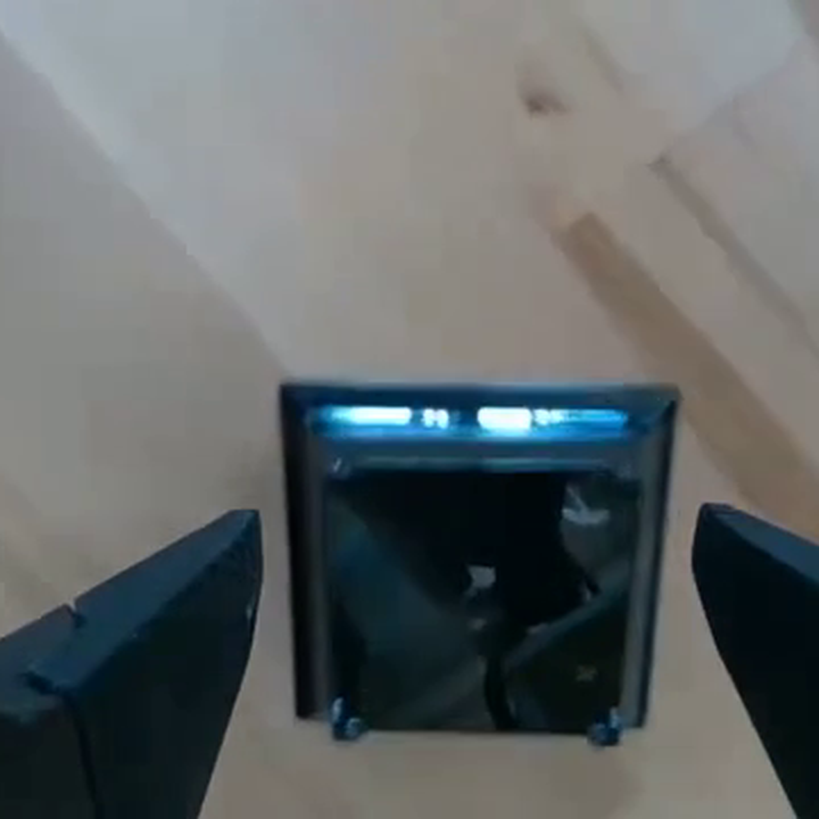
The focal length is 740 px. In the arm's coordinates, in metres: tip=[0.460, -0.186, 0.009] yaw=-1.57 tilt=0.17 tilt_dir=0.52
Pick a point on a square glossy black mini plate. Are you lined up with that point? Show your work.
Square glossy black mini plate: pixel (474, 615)
Going straight down, the gripper lands at: (489, 530)
Offset right in the picture: about -0.002 m
Offset up in the picture: about -0.014 m
Picture right, in the arm's axes = (cos(yaw), sin(yaw)) = (cos(-1.57), sin(-1.57)) = (0.001, -1.000)
Picture up, in the arm's axes = (-sin(yaw), cos(yaw)) = (1.000, 0.001)
Move = offset right * picture right + offset up * picture up = -0.002 * (0.001, -1.000) + (-0.014) * (1.000, 0.001) = (-0.014, 0.002) m
Target = tip + move = (0.460, -0.186) + (-0.014, 0.002) = (0.446, -0.184) m
Distance to move = sqrt((-0.014)^2 + 0.002^2) = 0.014 m
Lined up (within 0.02 m)? 0.014 < 0.02, so yes
